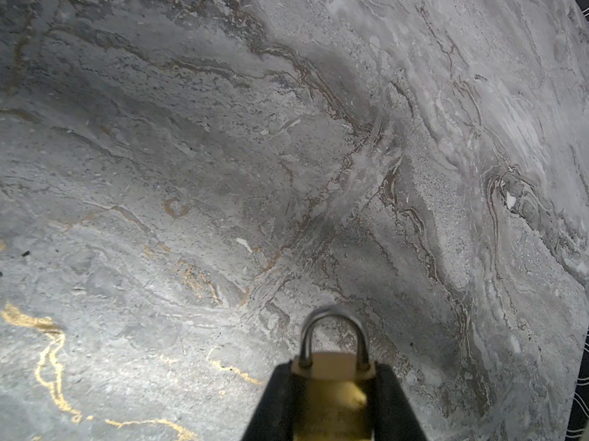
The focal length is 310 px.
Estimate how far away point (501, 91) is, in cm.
36.6
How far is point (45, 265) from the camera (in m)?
0.169
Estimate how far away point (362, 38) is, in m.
0.265
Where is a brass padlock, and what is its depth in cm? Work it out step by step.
Location: (332, 374)
Opposite edges: (295, 379), (371, 379)
Size in pixels = 371 - 295 = 76 px
Physical size ~ 2.2 cm
Distance = focal length * physical size / size in pixels = 310 * 2.2 / 76 = 9.0 cm
